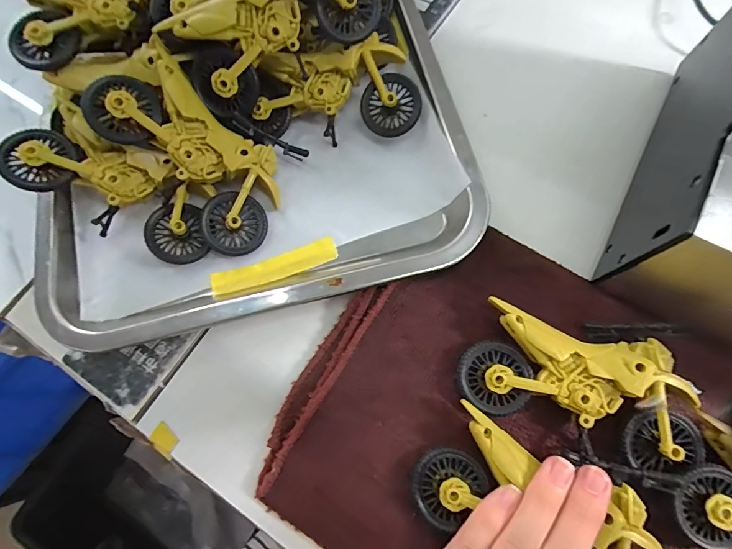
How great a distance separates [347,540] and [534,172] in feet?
0.81

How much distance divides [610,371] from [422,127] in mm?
178

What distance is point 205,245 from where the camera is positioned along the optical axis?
0.754 ft

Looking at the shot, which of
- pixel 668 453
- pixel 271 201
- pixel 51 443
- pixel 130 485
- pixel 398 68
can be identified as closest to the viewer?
pixel 668 453

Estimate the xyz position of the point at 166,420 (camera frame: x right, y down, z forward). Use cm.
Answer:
(-11.3, 8.3, 21.4)

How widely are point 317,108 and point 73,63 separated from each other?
0.490ft

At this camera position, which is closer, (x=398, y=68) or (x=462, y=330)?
(x=462, y=330)

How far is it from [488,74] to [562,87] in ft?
0.18

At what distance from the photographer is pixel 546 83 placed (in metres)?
0.28

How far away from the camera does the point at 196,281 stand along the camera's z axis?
0.747 ft

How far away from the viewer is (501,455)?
7.18 inches

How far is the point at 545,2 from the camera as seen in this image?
0.30 m

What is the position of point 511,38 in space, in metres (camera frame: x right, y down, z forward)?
(0.112, -0.182, 0.292)

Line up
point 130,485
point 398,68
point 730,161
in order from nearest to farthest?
1. point 730,161
2. point 398,68
3. point 130,485

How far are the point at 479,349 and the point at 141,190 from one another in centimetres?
21.6

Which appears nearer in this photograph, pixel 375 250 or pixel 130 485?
pixel 375 250

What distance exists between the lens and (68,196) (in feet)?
0.76

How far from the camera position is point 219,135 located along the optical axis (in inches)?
8.67

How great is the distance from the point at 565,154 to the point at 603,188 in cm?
3.4

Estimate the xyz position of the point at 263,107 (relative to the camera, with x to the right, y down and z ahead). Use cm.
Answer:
(-6.6, -10.7, 24.3)

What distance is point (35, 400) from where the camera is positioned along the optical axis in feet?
1.99

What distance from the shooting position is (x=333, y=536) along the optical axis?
0.629ft

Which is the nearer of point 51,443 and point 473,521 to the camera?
point 473,521
